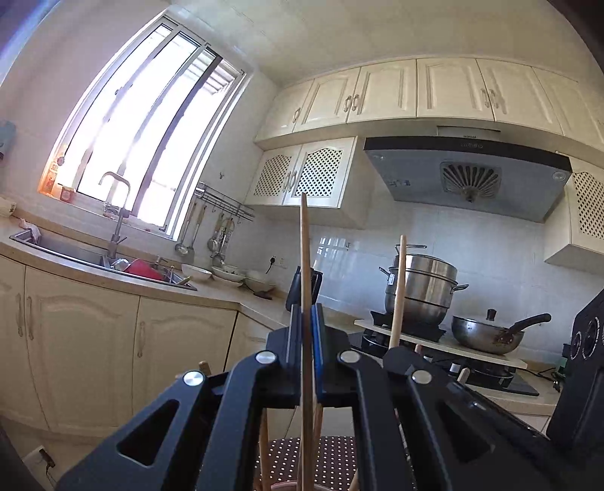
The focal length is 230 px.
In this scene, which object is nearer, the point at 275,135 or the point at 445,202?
the point at 445,202

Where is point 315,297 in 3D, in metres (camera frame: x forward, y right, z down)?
(1.078, 0.056, 0.210)

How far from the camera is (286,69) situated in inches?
53.03

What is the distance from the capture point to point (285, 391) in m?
0.066

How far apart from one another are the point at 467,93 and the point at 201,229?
5.382 ft

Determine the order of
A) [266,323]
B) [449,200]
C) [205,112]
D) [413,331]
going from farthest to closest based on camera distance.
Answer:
[205,112]
[449,200]
[266,323]
[413,331]

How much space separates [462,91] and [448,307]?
983 mm

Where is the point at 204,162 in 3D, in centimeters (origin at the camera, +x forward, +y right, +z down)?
(126.0, -61.1, -54.8)

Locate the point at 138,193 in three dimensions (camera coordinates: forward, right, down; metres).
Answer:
(1.040, -0.934, -0.334)

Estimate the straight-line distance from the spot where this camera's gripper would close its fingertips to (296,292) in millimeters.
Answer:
963

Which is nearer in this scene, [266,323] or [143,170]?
[266,323]

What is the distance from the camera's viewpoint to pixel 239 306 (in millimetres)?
914

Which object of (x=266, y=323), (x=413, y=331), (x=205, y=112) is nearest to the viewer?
(x=413, y=331)

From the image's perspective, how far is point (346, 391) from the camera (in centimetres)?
6.7

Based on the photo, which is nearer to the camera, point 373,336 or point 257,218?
point 373,336

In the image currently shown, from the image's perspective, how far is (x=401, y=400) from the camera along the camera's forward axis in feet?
0.209

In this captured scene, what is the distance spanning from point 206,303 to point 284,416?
50.4 centimetres

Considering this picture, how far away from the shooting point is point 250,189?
155.6cm

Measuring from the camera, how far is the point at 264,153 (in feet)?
5.183

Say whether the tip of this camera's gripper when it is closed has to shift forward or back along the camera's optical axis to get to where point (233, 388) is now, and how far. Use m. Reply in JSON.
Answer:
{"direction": "back", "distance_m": 0.068}

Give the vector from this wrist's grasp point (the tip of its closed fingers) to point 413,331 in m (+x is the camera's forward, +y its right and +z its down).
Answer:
(0.571, 0.375, 0.235)

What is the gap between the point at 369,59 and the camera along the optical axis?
1070mm

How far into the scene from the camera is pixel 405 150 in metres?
0.763

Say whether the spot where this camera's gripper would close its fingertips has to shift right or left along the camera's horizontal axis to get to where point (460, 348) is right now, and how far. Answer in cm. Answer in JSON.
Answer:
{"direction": "right", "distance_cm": 50.3}

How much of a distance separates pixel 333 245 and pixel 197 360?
101.1 cm

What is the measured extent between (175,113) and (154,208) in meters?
0.624

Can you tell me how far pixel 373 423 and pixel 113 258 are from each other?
3.722 feet
